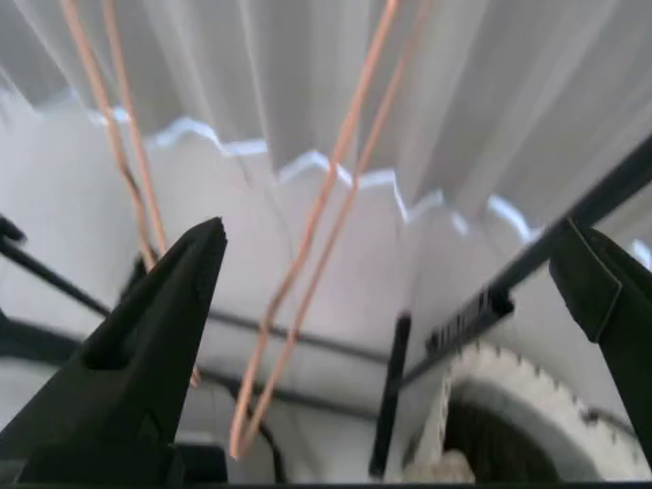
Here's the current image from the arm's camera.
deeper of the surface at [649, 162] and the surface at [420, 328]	the surface at [420, 328]
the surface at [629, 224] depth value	1110 mm
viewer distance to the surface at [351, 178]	1315 mm
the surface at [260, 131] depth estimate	1298 mm
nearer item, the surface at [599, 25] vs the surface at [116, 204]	the surface at [599, 25]
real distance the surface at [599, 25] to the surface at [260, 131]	892 mm
